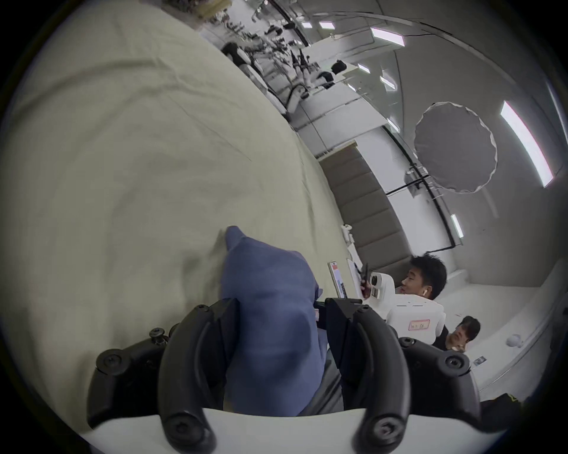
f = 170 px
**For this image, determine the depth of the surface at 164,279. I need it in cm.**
Around 8.9 centimeters.

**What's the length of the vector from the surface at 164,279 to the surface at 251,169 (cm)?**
Best guess: 22.3 centimeters.

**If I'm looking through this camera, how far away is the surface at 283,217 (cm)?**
Depth: 30.6 centimeters.

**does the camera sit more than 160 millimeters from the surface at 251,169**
yes

